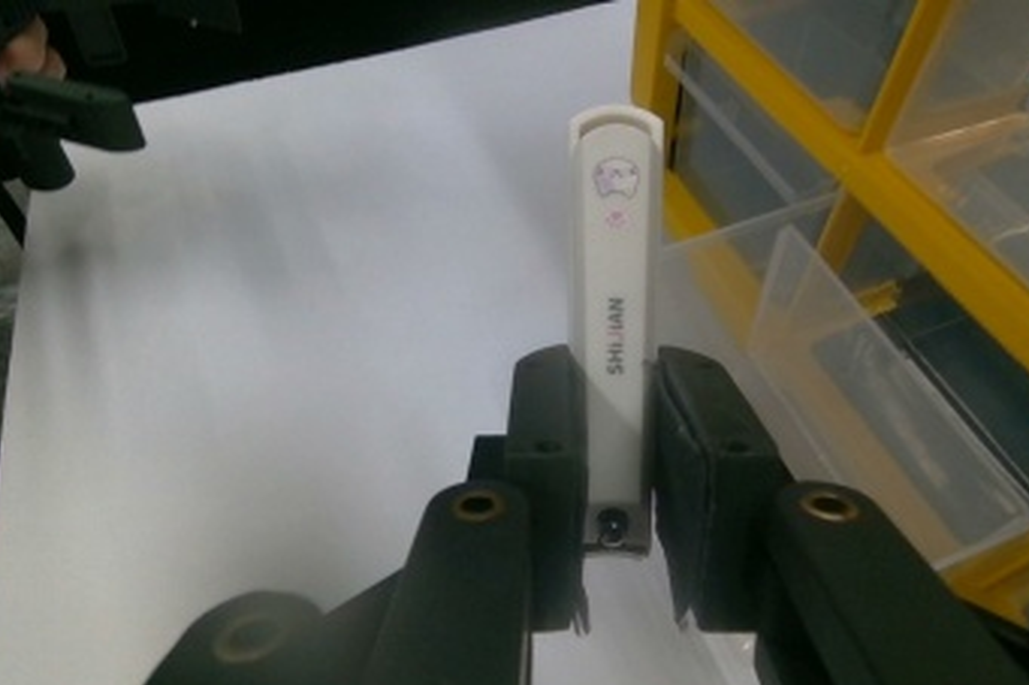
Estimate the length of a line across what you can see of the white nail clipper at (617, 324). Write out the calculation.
True span ≈ 6.0 cm
Edges: (617, 107), (617, 550)
Apparent span = 550 - 107 = 443 px
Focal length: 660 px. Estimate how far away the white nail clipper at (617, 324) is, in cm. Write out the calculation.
Distance from the camera = focal length · true span / apparent span = 660 · 6.0 / 443 = 8.9 cm
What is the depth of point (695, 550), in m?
0.077
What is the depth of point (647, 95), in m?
0.320
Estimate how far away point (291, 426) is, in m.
0.296
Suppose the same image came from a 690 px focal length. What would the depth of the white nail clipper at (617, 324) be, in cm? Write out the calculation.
Distance from the camera = focal length · true span / apparent span = 690 · 6.0 / 443 = 9.3 cm
